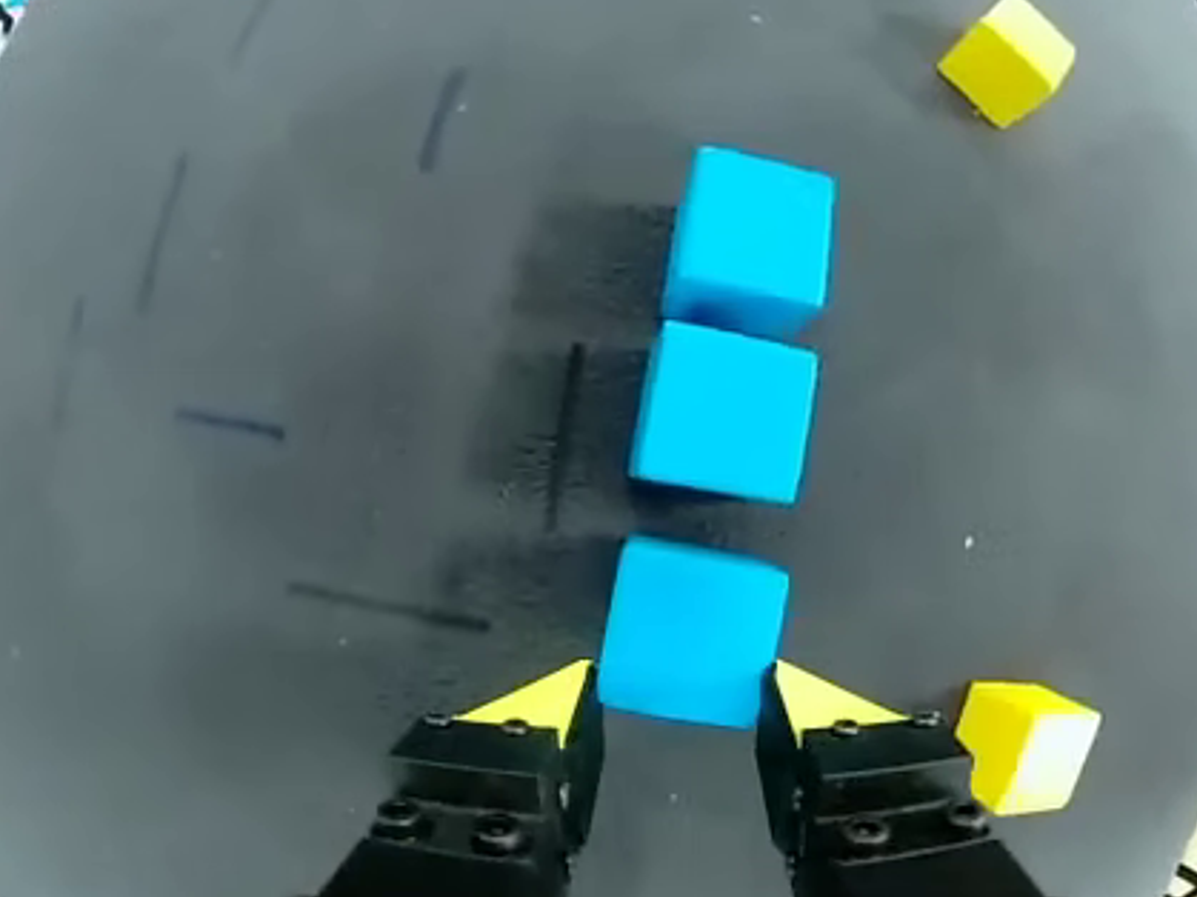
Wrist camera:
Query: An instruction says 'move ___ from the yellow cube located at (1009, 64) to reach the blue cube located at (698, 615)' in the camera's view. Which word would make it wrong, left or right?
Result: right
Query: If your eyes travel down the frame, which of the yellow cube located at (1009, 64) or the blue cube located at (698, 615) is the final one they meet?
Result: the blue cube
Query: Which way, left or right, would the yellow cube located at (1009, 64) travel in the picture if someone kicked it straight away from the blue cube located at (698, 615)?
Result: right
